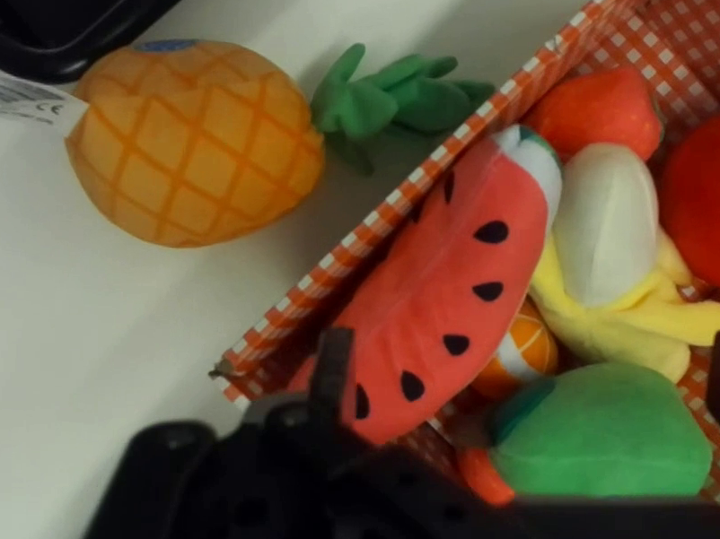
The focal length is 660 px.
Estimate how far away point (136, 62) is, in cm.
24.1
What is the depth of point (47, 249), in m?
0.314
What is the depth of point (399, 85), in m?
0.267
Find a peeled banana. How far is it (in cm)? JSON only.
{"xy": [607, 221], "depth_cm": 23.8}
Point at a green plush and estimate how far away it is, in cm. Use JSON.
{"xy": [607, 435], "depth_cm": 24.0}
